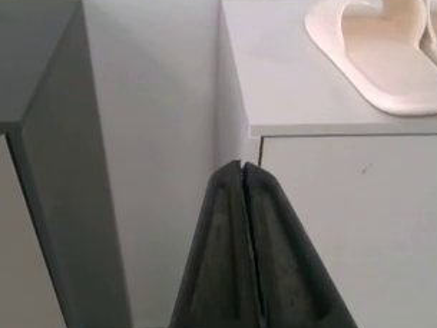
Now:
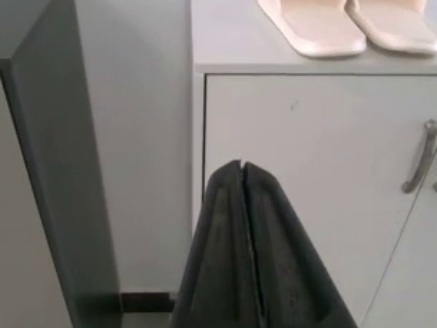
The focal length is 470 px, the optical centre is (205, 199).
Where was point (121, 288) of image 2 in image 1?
[133, 324]
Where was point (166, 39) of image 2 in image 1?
[191, 67]
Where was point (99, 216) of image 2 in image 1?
[114, 259]
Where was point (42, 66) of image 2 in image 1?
[55, 115]
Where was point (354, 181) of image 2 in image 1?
[426, 247]
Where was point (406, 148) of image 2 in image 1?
out of view
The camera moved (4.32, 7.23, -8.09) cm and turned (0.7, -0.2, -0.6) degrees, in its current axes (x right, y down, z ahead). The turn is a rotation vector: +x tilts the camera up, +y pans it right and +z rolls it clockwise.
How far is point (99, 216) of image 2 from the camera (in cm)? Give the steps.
Match in image 1: (114, 259)
Lens distortion: small
Without the rotation = (114, 259) rotated by (-0.7, 0.2, 0.6) degrees = (115, 264)
Shift in y = 264 - 216 = 48 px
Pixels from centre = 264 - 199 = 65 px
Depth = (focal length · move down - pixels from centre · move ahead) / shift = (470 · 7.23 - 65 · (-8.09)) / 48 = (3398.1 - (-525.85)) / 48 = 3923.95 / 48 = 81.7 cm
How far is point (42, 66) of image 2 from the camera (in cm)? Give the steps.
Match in image 1: (55, 115)
Lens distortion: small
Without the rotation = (55, 115) rotated by (-0.7, 0.2, 0.6) degrees = (58, 119)
Shift in y = 119 - 66 = 53 px
Pixels from centre = 119 - 199 = -80 px
Depth = (focal length · move down - pixels from centre · move ahead) / shift = (470 · 7.23 - (-80) · (-8.09)) / 53 = (3398.1 - 647.2) / 53 = 2750.9 / 53 = 51.9 cm
